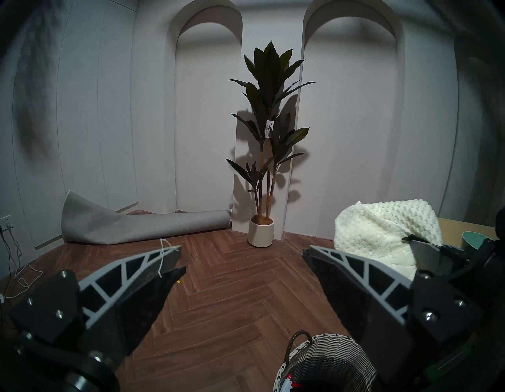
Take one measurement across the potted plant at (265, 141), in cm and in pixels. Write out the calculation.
True size ≈ 145.3 cm
Edge pixels: (254, 245), (275, 49)
Size in the image = √((275 - 254)² + (245 - 49)²) = 197 px
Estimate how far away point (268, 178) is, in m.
1.570
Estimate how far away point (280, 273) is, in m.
1.335
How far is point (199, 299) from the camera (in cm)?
106.7
